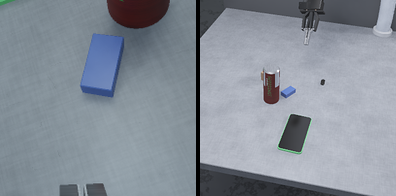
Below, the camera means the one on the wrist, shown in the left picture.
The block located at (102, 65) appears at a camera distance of 271 mm.
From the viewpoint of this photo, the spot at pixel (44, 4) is 317 mm away.
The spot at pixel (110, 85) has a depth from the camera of 264 mm.
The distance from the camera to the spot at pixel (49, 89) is 287 mm.
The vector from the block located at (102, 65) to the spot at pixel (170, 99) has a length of 60 mm.
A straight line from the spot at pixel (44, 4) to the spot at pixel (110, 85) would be 115 mm long.
